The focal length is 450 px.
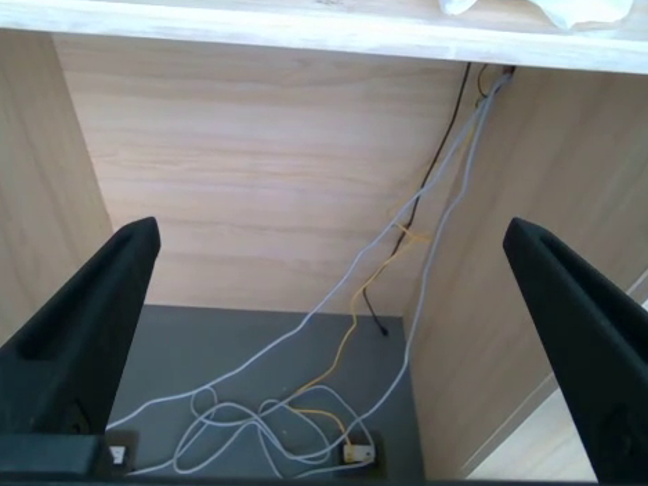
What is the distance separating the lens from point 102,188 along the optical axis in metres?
1.016

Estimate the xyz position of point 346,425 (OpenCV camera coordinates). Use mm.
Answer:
(54, 449, 1133)

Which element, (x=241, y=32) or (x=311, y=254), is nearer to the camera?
(x=241, y=32)

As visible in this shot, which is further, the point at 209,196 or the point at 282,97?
the point at 209,196

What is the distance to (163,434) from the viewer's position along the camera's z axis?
42.52 inches

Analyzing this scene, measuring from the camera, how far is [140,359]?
1.197 metres

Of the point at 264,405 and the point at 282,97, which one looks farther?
the point at 264,405

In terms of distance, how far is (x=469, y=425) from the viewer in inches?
34.56

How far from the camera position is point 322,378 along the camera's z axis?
47.37 inches

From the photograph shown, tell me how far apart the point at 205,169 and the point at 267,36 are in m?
0.754

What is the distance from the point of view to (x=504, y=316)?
771 mm

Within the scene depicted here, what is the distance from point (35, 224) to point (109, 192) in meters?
0.266

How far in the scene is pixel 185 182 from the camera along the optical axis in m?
1.012

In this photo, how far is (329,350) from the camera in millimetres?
1257

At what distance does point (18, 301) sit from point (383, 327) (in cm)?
88.8

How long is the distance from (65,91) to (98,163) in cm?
16.6

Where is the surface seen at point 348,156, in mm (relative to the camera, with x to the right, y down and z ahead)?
(51, -173, 973)

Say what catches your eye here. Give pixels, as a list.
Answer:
- cables (318, 394)
